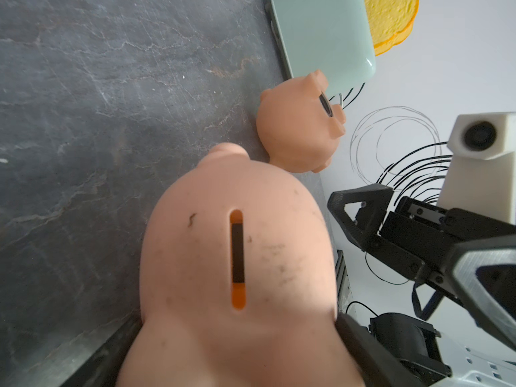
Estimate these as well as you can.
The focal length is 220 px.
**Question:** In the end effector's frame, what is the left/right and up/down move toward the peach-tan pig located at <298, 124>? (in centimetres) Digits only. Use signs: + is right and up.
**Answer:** (7.1, 3.3)

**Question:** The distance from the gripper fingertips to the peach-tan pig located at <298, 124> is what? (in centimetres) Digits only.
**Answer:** 21.7

